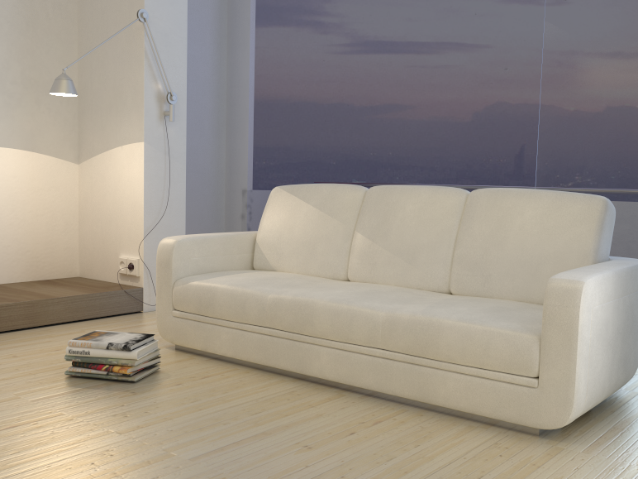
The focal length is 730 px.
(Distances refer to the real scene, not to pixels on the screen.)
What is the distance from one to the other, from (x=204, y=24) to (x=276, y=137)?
3.60 m

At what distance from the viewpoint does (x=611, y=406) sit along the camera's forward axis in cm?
291

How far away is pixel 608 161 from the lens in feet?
17.7

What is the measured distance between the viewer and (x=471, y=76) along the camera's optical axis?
432 inches

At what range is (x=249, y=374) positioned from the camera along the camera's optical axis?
3.26 metres

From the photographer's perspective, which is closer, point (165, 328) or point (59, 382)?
point (59, 382)

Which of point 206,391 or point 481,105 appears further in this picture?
point 481,105

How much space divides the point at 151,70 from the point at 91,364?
2215mm

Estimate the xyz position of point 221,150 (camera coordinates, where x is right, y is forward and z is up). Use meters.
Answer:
(-1.03, 7.77, 0.93)

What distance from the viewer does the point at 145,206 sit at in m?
4.68

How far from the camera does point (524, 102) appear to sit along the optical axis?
11.0m

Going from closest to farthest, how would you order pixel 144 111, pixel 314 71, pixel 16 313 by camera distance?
1. pixel 16 313
2. pixel 144 111
3. pixel 314 71

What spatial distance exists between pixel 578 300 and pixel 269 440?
1124 millimetres

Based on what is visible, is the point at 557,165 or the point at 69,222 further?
the point at 557,165

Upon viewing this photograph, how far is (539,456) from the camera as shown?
234cm

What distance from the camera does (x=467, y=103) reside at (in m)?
11.0

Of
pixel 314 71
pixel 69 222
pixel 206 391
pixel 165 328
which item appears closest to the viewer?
pixel 206 391

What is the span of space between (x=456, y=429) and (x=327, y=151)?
866 centimetres

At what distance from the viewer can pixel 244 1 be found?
24.8 feet

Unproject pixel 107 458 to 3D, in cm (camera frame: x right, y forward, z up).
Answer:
(-65, 223, -67)

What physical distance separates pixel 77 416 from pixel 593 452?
1785 millimetres

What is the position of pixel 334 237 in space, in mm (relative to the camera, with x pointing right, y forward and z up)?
(78, 3745, 8)

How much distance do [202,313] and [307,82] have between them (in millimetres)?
7872
